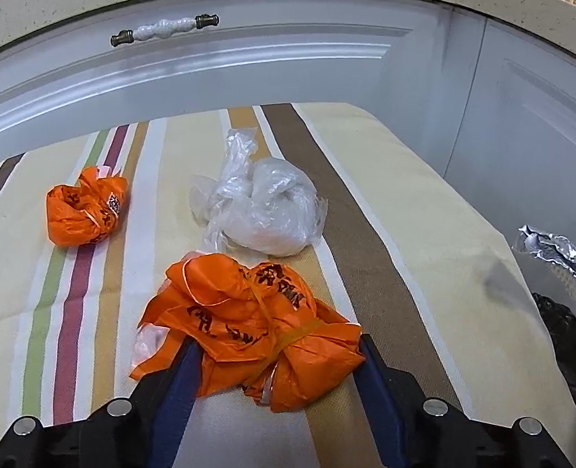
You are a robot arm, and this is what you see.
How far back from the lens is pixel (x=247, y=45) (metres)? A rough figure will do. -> It's about 0.36 metres away.
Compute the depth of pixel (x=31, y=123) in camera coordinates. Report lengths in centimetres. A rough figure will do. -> 31 centimetres from the camera.
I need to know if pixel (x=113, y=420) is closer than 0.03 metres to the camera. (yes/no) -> No.
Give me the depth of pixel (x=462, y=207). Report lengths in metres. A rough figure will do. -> It's roughly 0.20 metres from the lens.
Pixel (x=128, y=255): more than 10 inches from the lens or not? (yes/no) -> No.
